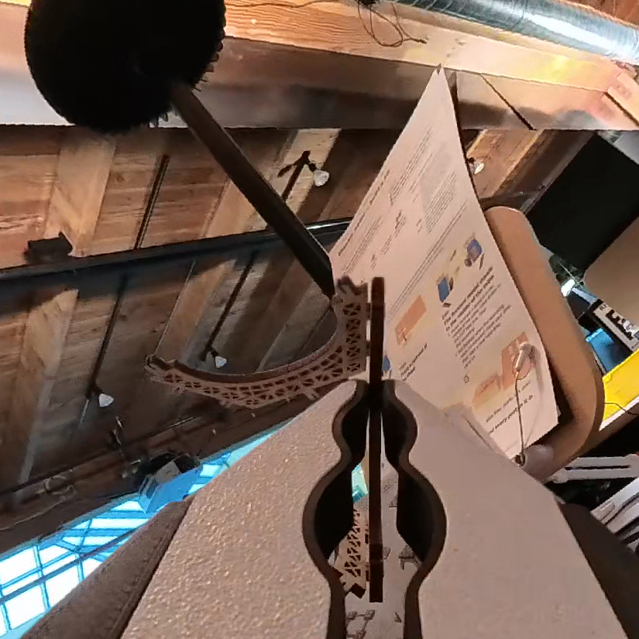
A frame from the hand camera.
Checking: how far is the spot at [140, 256] from my camera right now? A rough figure will do. 3.8 meters.
Pick the farther one: the spot at [358, 606] or the spot at [438, 255]. The spot at [438, 255].
which is nearer, the spot at [74, 240] or the spot at [166, 275] The spot at [74, 240].
Camera-to-spot at [191, 144] range? A rough figure will do. 4.1 meters.
How far is the spot at [358, 606] located from the spot at [74, 240]? A rough figure will do. 3.5 meters.
how far away is the spot at [545, 462] from the camera in this shot
A rough figure will do. 0.5 meters.
Distance from the spot at [140, 256] to the spot at [438, 255]? A rough figure will do. 3.4 meters.
